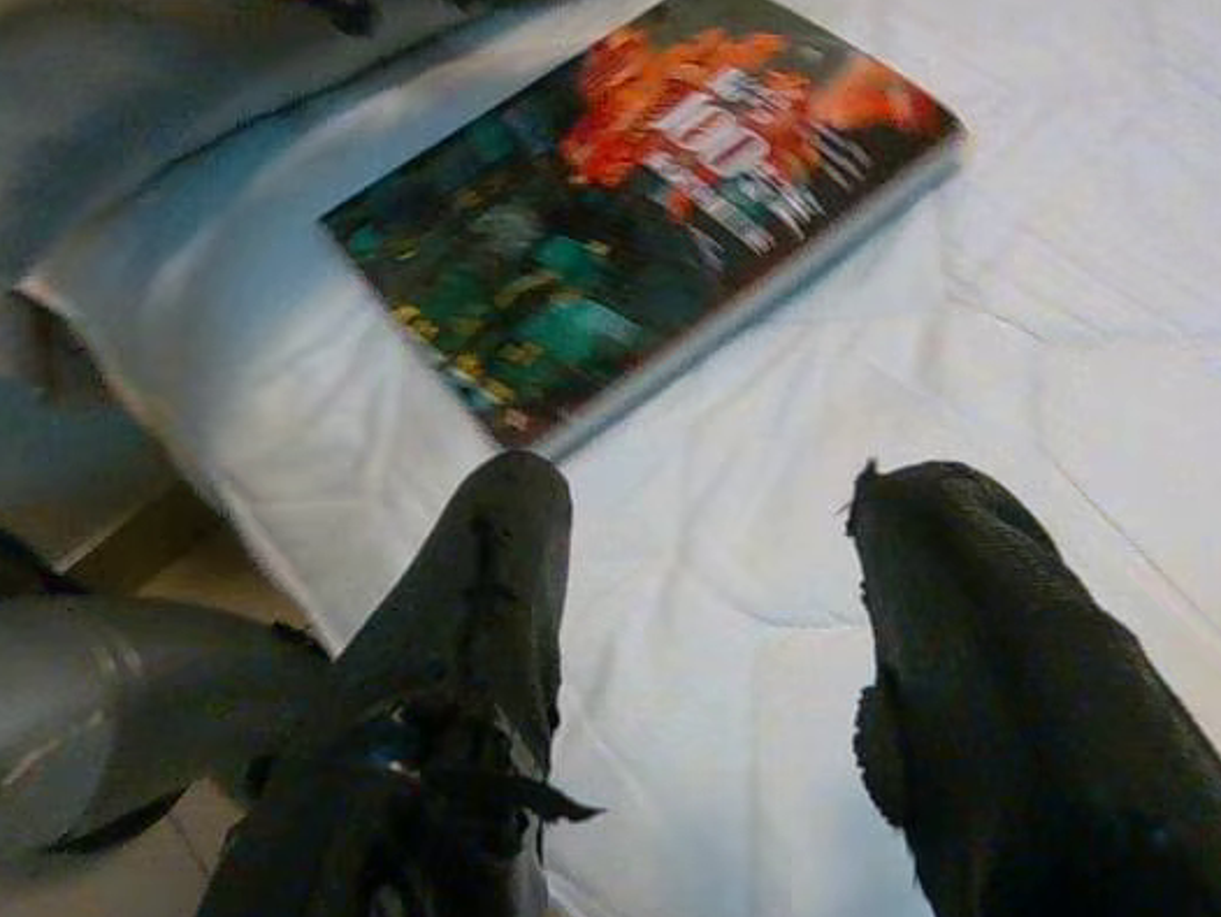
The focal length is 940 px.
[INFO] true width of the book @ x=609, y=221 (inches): 7.9
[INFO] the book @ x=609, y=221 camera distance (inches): 13.3
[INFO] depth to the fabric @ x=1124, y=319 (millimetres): 300
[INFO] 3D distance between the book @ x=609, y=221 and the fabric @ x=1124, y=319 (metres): 0.177
